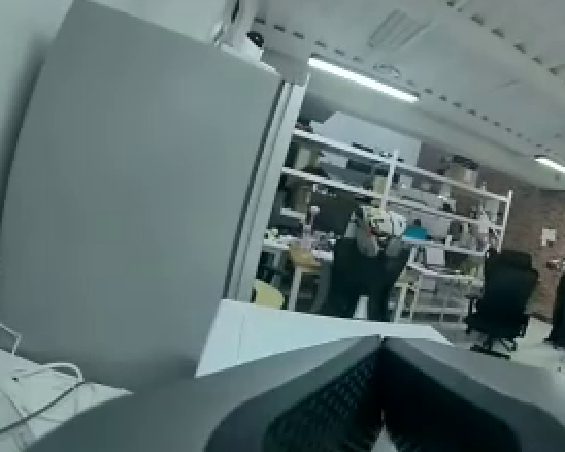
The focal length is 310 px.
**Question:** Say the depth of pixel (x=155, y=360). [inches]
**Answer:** ~28.8 in.

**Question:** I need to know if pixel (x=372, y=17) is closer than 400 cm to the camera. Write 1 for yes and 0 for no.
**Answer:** 1

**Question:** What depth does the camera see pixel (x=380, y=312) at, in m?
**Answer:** ~2.102 m.

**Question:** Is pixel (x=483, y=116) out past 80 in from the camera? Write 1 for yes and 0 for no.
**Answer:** 1

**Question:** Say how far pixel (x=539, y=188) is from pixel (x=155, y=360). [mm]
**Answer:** ~6027 mm.

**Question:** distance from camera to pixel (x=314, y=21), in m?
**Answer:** ~2.803 m.

